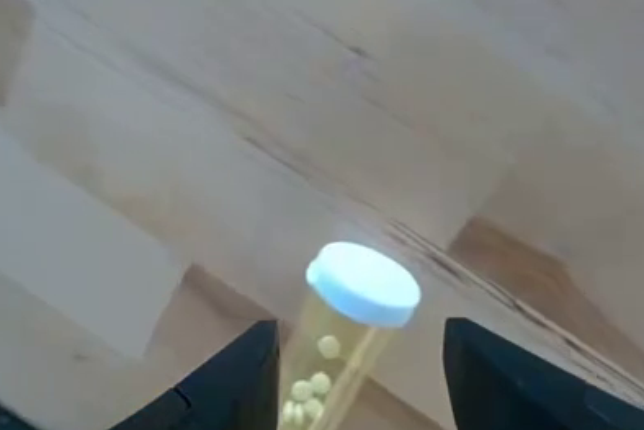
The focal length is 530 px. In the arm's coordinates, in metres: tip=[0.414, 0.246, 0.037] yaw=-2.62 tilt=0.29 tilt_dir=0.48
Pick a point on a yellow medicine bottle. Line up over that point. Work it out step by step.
Yellow medicine bottle: pixel (334, 339)
Spot straight below the gripper: (395, 280)
Error right in the picture ≈ -0.017 m
Error up in the picture ≈ -0.021 m
Picture right, in the arm's axes = (cos(yaw), sin(yaw)) = (cos(-2.62), sin(-2.62)) = (-0.867, -0.498)
Picture up, in the arm's axes = (-sin(yaw), cos(yaw)) = (0.498, -0.867)
Move = error right × picture right + error up × picture up = -0.017 × (-0.867, -0.498) + (-0.021) × (0.498, -0.867) = (0.004, 0.027) m
Target = tip + move = (0.414, 0.246) + (0.004, 0.027) = (0.418, 0.273) m
Length of the move = √(0.004² + 0.027²) = 0.027 m
Lined up to begin with (within 0.02 m)? 0.027 ≥ 0.02, so no
